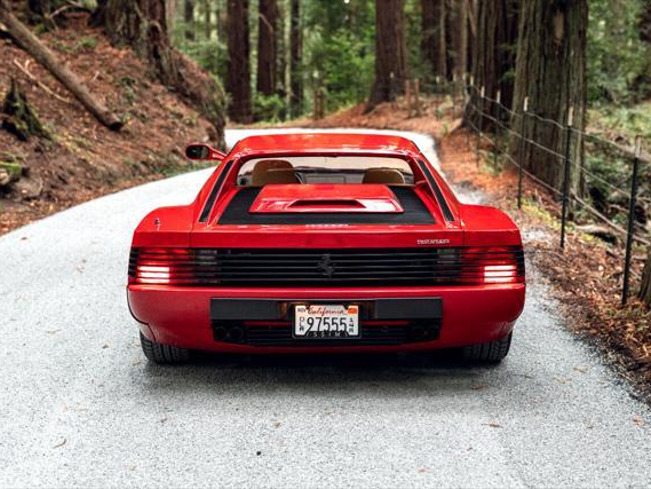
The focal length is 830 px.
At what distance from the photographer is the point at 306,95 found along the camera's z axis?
5956cm

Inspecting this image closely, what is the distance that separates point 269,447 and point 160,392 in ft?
3.31

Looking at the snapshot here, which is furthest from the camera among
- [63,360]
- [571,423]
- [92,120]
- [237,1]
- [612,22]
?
[237,1]

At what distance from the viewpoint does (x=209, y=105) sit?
2135 cm

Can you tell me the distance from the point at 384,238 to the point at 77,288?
12.3ft

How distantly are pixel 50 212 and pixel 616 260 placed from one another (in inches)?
292

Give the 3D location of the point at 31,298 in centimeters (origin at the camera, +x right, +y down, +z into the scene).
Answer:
(-240, 44, 678)

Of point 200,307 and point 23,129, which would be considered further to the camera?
point 23,129

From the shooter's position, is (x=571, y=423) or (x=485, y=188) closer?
(x=571, y=423)

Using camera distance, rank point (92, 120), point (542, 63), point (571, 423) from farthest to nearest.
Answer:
point (92, 120), point (542, 63), point (571, 423)

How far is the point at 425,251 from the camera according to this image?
436cm

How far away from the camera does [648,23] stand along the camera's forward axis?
29.0m

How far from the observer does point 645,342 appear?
5.25 m

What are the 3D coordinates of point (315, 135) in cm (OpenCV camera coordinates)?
(-7, -74, 566)

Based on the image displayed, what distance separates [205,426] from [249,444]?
0.33m

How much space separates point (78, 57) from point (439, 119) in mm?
12070

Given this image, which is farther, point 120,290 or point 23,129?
point 23,129

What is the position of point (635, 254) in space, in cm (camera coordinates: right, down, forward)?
(361, 12, 966)

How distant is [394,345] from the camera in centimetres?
447

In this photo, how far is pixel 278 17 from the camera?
153ft

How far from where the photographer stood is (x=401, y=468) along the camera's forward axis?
3.58 metres

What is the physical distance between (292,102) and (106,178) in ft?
134

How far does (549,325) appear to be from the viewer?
5949 millimetres
